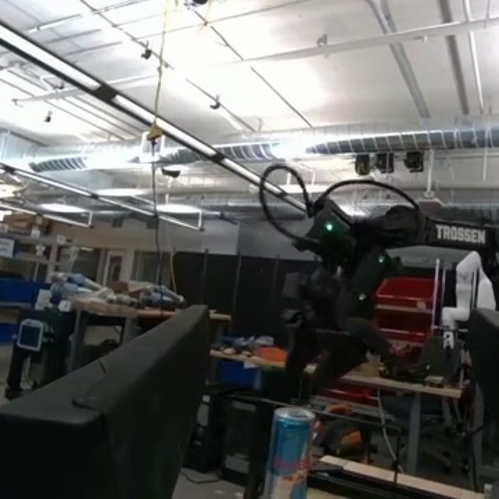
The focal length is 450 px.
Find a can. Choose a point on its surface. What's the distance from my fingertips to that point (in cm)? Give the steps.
Where the fingertips would meet: at (352, 332), depth ≈ 11.0 cm
Can: at (294, 417), depth ≈ 51.5 cm
Ahead = object depth - fingertip depth = 51.5 - 11.0 = 40.5 cm
Right of the fingertips ≈ -2.8 cm
Down from the fingertips ≈ 16.9 cm
Total distance = √(ahead² + right² + down²) = √(40.5² + (-2.8)² + 16.9²) = 44.0 cm
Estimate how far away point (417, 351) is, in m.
3.269
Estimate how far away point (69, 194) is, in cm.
532.3
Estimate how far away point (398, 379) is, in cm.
294.0
